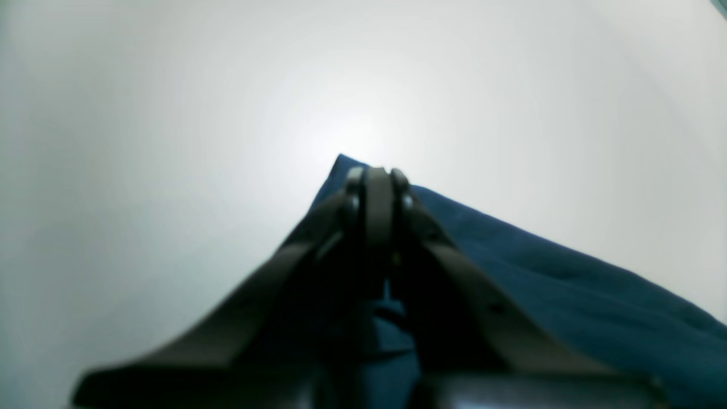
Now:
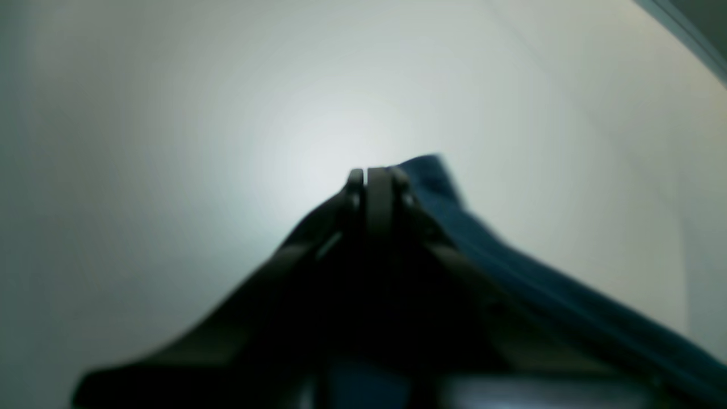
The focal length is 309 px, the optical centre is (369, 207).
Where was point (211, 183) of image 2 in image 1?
[181, 150]
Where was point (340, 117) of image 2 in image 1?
[334, 73]
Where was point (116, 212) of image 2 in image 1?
[72, 182]
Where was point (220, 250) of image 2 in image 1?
[190, 226]
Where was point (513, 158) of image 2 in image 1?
[539, 120]
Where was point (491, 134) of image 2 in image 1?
[513, 92]
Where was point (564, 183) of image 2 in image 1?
[598, 149]
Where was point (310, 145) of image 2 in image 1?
[298, 106]
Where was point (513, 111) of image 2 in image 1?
[539, 66]
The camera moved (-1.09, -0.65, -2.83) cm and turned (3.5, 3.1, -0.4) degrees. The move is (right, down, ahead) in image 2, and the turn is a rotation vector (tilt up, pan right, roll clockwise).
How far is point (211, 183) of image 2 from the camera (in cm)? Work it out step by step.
Same point in image 1: (181, 150)
Lens distortion: small
With the camera's turn undone = (181, 150) rotated by (-3.5, -3.1, 0.4) degrees = (160, 166)
Disparity in x = 160 − 211 = -51 px
Pixels from centre = 160 − 369 = -209 px
Depth = (focal length × move right − pixels from centre × move ahead) ÷ disparity = (309 × (-1.09) − (-209) × (-2.83)) ÷ (-51) = (-336.81 − 591.47) ÷ (-51) = -928.28 ÷ (-51) = 18.2 cm
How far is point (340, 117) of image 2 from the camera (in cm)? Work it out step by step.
Same point in image 1: (334, 73)
Lens distortion: small
With the camera's turn undone = (334, 73) rotated by (-3.5, -3.1, 0.4) degrees = (319, 94)
Disparity in y = 94 − 117 = -23 px
Pixels from centre = 94 − 207 = -113 px
Depth = (focal length × move down − pixels from centre × move ahead) ÷ disparity = (309 × (-0.65) − (-113) × (-2.83)) ÷ (-23) = (-200.85 − 319.79) ÷ (-23) = -520.64 ÷ (-23) = 22.6 cm
